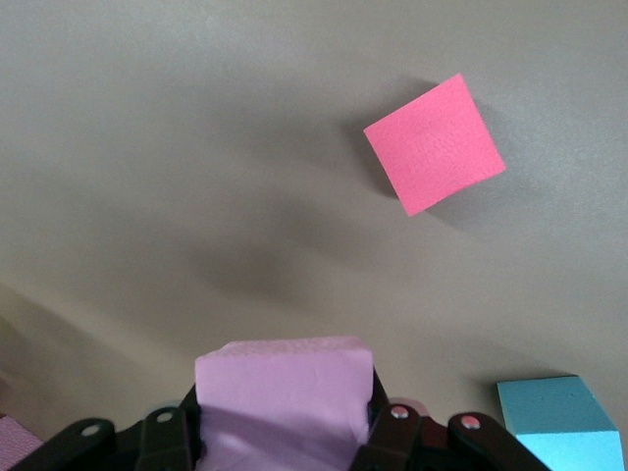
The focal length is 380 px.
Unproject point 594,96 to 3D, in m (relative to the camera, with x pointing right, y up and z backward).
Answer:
(0.177, 0.089, -0.239)

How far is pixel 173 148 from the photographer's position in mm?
321

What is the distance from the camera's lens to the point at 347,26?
0.868ft

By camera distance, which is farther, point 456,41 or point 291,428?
point 456,41

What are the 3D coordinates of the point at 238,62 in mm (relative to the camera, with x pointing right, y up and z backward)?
(-59, 134, -290)

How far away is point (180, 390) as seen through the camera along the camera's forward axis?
384mm

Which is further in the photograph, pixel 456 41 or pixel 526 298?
pixel 526 298

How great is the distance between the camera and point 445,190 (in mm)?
219

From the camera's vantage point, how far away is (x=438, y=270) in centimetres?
29.0

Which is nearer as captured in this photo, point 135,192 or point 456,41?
point 456,41

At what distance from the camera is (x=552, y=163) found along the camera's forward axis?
25.4cm

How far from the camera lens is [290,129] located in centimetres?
29.2

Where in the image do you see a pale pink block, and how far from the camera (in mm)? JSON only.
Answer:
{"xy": [285, 392], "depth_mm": 121}

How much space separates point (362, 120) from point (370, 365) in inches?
7.89

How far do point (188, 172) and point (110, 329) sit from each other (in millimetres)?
193

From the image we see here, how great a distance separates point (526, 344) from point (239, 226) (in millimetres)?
246

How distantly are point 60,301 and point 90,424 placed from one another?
35.5cm

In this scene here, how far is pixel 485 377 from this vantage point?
30.2 cm
